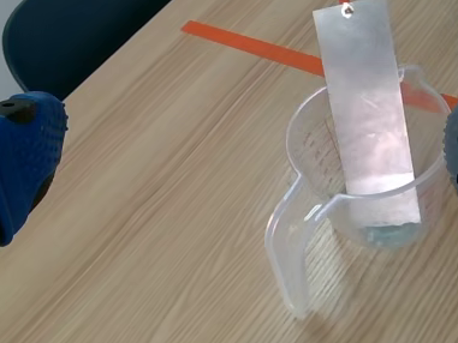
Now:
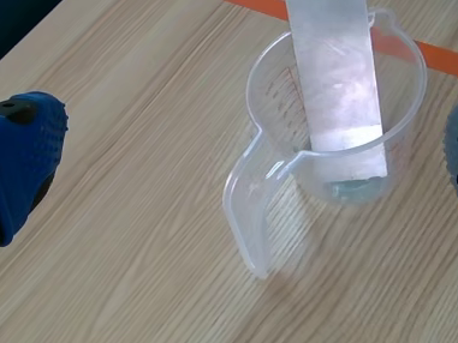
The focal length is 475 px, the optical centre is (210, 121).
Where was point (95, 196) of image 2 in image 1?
[141, 237]
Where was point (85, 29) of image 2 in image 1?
[133, 82]
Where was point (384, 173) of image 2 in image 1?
[417, 219]
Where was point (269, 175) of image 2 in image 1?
[308, 218]
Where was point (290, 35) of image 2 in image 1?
[326, 89]
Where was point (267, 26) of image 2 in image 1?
[304, 81]
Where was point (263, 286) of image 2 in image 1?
[302, 326]
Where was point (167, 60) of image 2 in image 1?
[209, 112]
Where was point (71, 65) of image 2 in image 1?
[119, 115]
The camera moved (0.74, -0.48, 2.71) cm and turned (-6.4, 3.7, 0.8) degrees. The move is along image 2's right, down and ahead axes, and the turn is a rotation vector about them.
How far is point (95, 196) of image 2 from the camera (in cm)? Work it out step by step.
In image 1: (141, 237)
Lens distortion: small
With the camera's turn undone = (141, 237) rotated by (6.4, -3.7, -0.8) degrees = (112, 184)
Parallax in x = 112 - 95 = 17 px
Pixels from centre = 112 - 210 = -98 px
Depth = (focal length * move right - pixels from centre * move ahead) / parallax = (475 * 0.74 - (-98) * 2.71) / 17 = (351.5 - (-265.58)) / 17 = 617.08 / 17 = 36.3 cm
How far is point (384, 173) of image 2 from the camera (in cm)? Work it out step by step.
In image 1: (417, 219)
Lens distortion: small
With the camera's turn undone = (417, 219) rotated by (6.4, -3.7, -0.8) degrees = (379, 160)
Parallax in y = 160 - 173 = -13 px
Pixels from centre = 160 - 121 = 39 px
Depth = (focal length * move down - pixels from centre * move ahead) / parallax = (475 * (-0.48) - 39 * 2.71) / (-13) = (-228 - 105.69) / (-13) = -333.69 / (-13) = 25.7 cm
